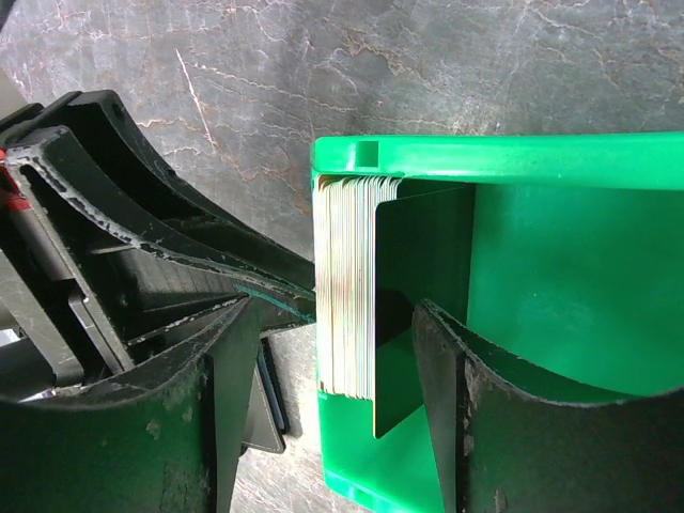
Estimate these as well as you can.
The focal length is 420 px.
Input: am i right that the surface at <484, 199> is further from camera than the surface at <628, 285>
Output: Yes.
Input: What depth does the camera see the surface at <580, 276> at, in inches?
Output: 6.2
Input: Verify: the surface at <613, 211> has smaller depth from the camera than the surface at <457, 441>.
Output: No.
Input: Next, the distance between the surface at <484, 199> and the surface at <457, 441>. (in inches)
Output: 4.2
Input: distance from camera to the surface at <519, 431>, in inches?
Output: 2.4
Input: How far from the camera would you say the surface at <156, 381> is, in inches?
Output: 3.1
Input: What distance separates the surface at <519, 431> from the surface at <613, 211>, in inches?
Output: 4.6
